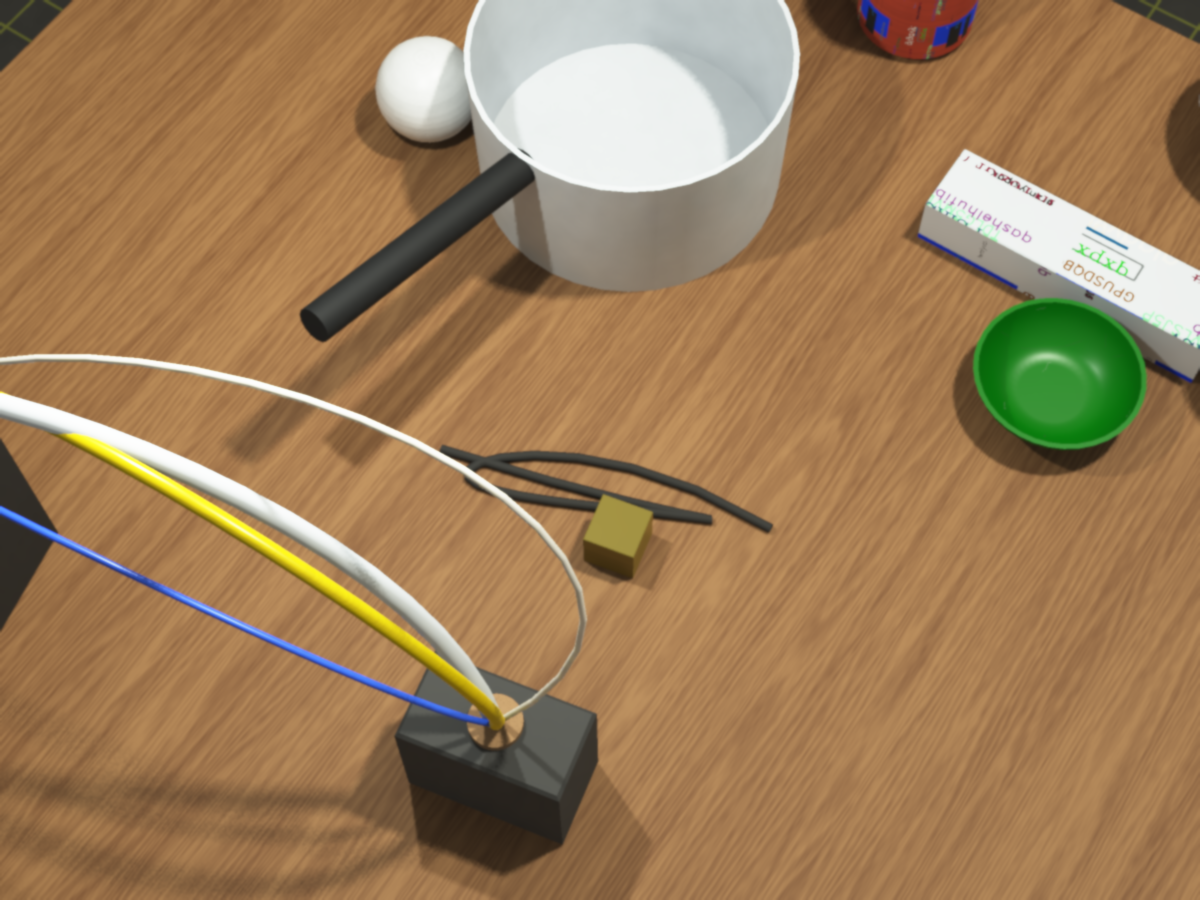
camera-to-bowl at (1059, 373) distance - 120cm
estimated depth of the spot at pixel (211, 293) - 124cm
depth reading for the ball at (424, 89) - 123cm
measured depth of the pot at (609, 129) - 129cm
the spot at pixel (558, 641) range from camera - 113cm
